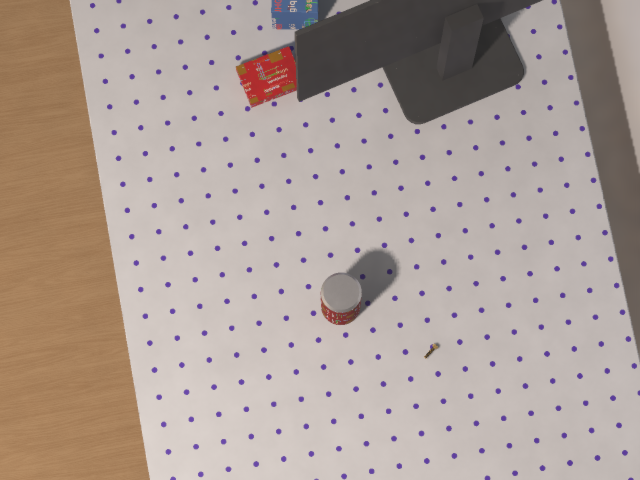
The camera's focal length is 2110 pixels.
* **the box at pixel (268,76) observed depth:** 3.6 m
